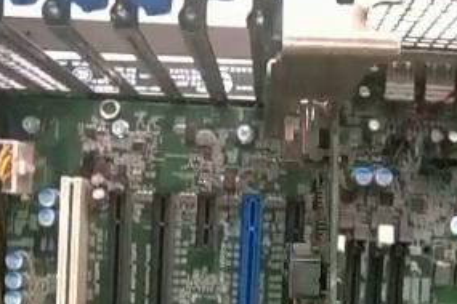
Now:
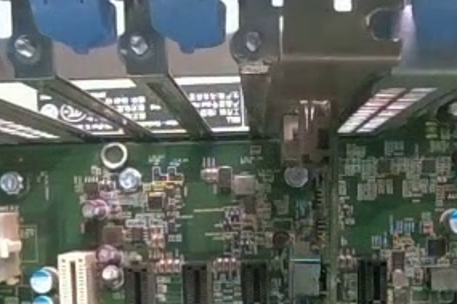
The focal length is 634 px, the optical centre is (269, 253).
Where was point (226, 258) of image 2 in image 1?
[188, 192]
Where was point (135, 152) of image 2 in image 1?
[125, 108]
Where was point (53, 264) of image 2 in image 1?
[57, 186]
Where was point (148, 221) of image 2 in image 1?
[131, 160]
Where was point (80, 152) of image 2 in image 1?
[84, 105]
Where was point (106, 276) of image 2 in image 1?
[95, 196]
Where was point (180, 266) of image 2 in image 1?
[152, 195]
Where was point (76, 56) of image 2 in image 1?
[84, 15]
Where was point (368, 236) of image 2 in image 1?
[295, 183]
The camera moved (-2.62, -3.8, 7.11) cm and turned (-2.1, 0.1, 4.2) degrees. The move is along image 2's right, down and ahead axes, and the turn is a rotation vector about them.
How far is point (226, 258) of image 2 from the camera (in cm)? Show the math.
Match in image 1: (188, 192)
Lens distortion: small
Without the rotation = (188, 192) rotated by (2.1, -0.1, -4.2) degrees = (181, 175)
Disparity in y = 175 - 258 = -83 px
Pixels from centre = 175 - 253 = -78 px
Depth = (focal length * move down - pixels from centre * move ahead) / disparity = (634 * (-3.8) - (-78) * 7.11) / (-83) = (-2409.2 - (-554.58)) / (-83) = -1854.62 / (-83) = 22.3 cm
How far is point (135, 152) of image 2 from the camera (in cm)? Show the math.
Match in image 1: (125, 108)
Lens distortion: small
Without the rotation = (125, 108) rotated by (2.1, -0.1, -4.2) degrees = (111, 94)
Disparity in y = 94 - 152 = -58 px
Pixels from centre = 94 - 253 = -159 px
Depth = (focal length * move down - pixels from centre * move ahead) / disparity = (634 * (-3.8) - (-159) * 7.11) / (-58) = (-2409.2 - (-1130.49)) / (-58) = -1278.71 / (-58) = 22.0 cm
